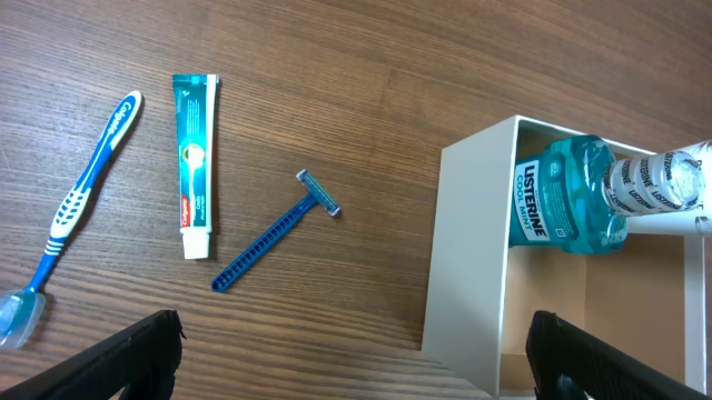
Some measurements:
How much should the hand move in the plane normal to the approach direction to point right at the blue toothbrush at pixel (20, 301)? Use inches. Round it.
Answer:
Move the gripper 8 in left and 3 in down.
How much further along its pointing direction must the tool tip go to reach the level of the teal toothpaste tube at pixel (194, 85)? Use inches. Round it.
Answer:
Roughly 9 in ahead of the tips.
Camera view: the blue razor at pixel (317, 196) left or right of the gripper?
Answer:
For the blue razor at pixel (317, 196), it's left.
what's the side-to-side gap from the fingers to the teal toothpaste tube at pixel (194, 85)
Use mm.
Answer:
From here, 125 mm left.
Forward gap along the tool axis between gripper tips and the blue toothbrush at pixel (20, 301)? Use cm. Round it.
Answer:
10 cm.
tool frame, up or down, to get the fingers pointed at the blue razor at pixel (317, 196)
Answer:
In the gripper's frame, the vertical direction toward the blue razor at pixel (317, 196) is down.
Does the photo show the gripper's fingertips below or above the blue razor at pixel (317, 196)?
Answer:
In the photo, the gripper's fingertips are below the blue razor at pixel (317, 196).
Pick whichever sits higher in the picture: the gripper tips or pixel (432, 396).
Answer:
In the picture, the gripper tips appear higher than pixel (432, 396).
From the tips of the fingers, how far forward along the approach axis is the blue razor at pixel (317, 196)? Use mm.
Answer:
Approx. 190 mm.
